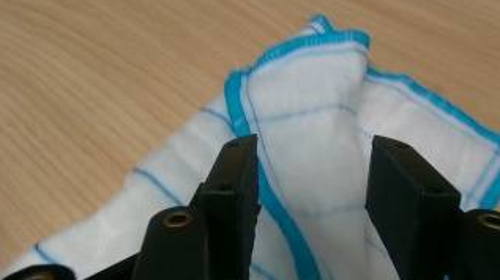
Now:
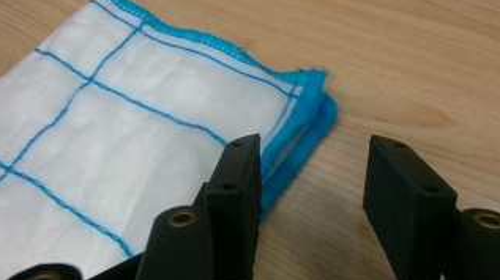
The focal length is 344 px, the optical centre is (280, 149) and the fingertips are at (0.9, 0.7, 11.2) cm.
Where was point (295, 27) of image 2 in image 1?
[476, 84]
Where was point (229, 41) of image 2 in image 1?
[423, 87]
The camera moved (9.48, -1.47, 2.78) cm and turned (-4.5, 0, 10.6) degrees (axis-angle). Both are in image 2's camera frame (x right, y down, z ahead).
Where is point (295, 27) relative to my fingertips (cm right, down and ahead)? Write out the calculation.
Match in image 1: (476, 84)
Lens distortion: small
Without the rotation = (476, 84) rotated by (4.5, 0, -10.6) degrees = (462, 20)
Disparity in x = 462 - 295 = 167 px
Pixels from centre = 462 - 280 = 182 px
Depth = (focal length * move right - pixels from centre * move ahead) / disparity = (344 * 9.48 - 182 * 2.78) / 167 = (3261.12 - 505.96) / 167 = 2755.16 / 167 = 16.5 cm
Right of the camera = (x - centre x) * depth / focal length = (295 - 280) * 16.5 / 344 = 0.7 cm
Down from the camera = (y - centre y) * depth / focal length = (27 - 149) * 16.5 / 344 = -5.9 cm
From the fingertips = (right, down, depth) - fingertips = (0.7, -5.9, 16.5) - (0.9, 0.7, 11.2) = (-0.2, -6.6, 5.3) cm
Between the fingers? no
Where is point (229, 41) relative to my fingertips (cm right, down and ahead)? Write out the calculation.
Match in image 1: (423, 87)
Lens distortion: small
Without the rotation = (423, 87) rotated by (4.5, 0, -10.6) degrees = (409, 33)
Disparity in x = 409 - 229 = 180 px
Pixels from centre = 409 - 280 = 129 px
Depth = (focal length * move right - pixels from centre * move ahead) / disparity = (344 * 9.48 - 129 * 2.78) / 180 = (3261.12 - 358.62) / 180 = 2902.5 / 180 = 16.1 cm
Right of the camera = (x - centre x) * depth / focal length = (229 - 280) * 16.1 / 344 = -2.4 cm
Down from the camera = (y - centre y) * depth / focal length = (41 - 149) * 16.1 / 344 = -5.1 cm
From the fingertips = (right, down, depth) - fingertips = (-2.4, -5.1, 16.1) - (0.9, 0.7, 11.2) = (-3.3, -5.8, 4.9) cm
Between the fingers? no
